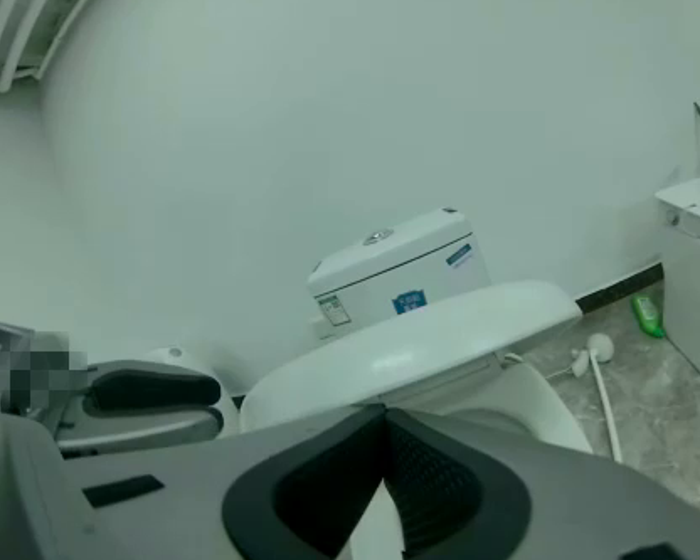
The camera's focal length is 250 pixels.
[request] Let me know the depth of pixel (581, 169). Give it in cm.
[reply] roughly 59.9 cm
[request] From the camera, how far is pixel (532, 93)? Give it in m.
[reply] roughly 0.556 m
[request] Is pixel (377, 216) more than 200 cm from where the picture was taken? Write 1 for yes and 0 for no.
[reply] 0
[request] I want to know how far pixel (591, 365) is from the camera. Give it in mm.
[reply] roughly 598 mm
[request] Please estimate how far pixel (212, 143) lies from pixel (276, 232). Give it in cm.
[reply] roughly 40.0 cm
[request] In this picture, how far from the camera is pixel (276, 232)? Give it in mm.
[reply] roughly 901 mm
